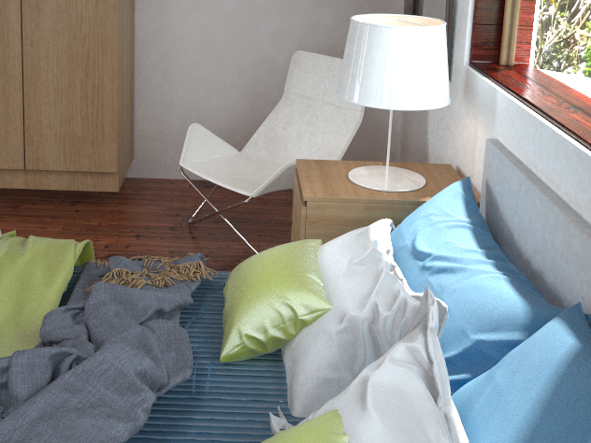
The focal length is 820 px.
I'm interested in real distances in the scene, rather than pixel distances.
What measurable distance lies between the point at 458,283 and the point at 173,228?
190cm

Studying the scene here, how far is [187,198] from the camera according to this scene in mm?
4208

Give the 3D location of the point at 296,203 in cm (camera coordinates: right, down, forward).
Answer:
(0, -7, 306)

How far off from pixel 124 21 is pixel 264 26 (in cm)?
78

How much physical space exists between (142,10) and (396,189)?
1933 millimetres

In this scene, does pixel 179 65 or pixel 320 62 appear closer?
pixel 320 62

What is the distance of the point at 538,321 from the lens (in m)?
2.01

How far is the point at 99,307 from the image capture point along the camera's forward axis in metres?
2.15

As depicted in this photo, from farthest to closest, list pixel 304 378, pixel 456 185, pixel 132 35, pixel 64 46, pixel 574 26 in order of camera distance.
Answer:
1. pixel 132 35
2. pixel 64 46
3. pixel 456 185
4. pixel 574 26
5. pixel 304 378

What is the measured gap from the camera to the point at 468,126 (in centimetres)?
311

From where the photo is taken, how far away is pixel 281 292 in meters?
2.23

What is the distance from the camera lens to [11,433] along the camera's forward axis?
5.45 feet

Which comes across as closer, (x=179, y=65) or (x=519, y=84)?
(x=519, y=84)

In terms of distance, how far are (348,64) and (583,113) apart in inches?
31.1

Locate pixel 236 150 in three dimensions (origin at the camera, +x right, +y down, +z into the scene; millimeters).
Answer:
(-285, -337, 3930)

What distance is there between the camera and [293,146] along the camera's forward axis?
387 centimetres

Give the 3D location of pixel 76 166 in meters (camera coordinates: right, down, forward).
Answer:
(-1.03, -0.25, 3.81)

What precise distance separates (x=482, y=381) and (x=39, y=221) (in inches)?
99.0

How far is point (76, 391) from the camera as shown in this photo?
5.79 ft

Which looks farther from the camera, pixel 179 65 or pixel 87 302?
pixel 179 65

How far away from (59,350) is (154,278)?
681 millimetres

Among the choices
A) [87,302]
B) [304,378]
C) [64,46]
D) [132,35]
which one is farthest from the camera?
[132,35]

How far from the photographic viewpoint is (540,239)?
2297 mm
